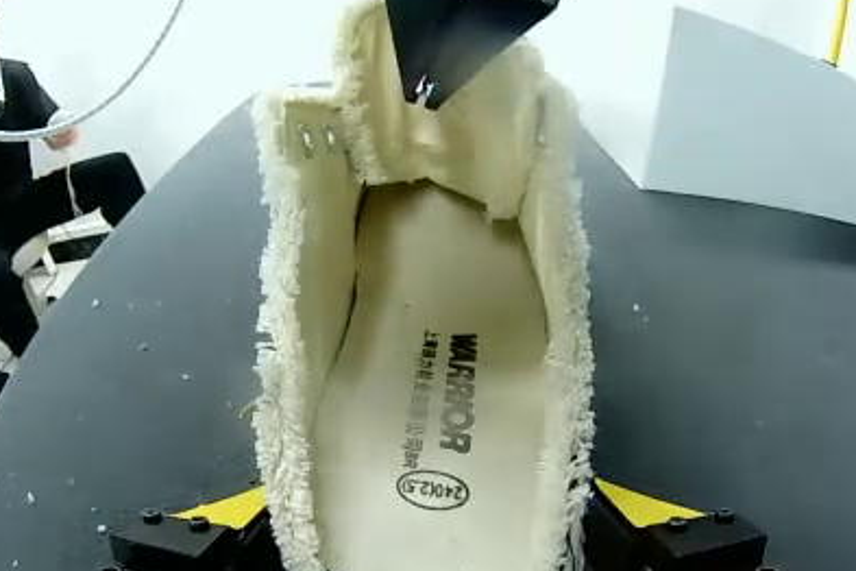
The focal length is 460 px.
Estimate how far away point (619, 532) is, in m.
0.083
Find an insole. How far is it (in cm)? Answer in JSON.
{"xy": [428, 421], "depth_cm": 11.3}
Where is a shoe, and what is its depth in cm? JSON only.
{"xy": [428, 365], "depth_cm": 12.5}
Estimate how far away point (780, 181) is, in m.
0.296
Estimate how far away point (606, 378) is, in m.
0.173
